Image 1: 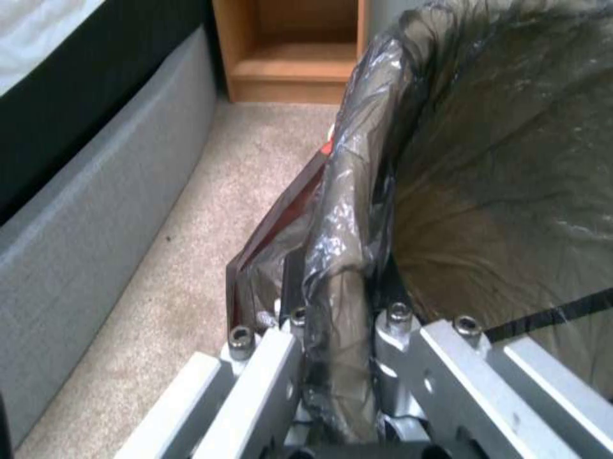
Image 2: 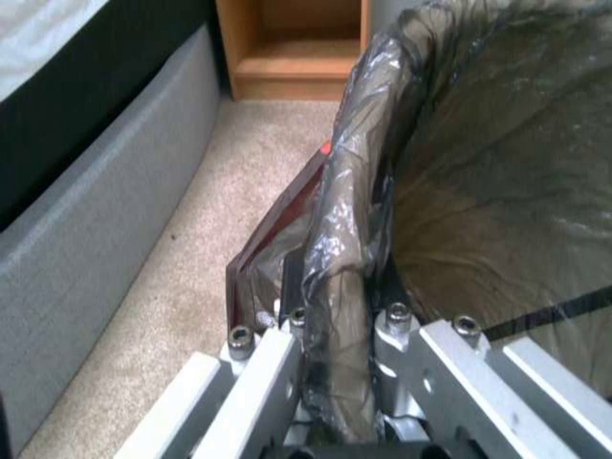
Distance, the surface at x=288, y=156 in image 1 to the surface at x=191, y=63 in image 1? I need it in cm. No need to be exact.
29 centimeters
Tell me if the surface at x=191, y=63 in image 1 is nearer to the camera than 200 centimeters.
Yes
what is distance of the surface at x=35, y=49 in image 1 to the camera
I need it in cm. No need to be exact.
39 centimeters
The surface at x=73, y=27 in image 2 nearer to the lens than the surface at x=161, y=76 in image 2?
Yes
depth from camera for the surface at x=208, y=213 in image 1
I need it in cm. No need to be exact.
71 centimeters
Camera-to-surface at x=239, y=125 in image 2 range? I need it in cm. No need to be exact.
91 centimeters
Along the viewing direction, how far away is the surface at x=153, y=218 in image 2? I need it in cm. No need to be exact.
64 centimeters
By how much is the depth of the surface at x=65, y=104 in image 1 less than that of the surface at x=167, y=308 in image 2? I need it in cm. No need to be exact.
10 centimeters
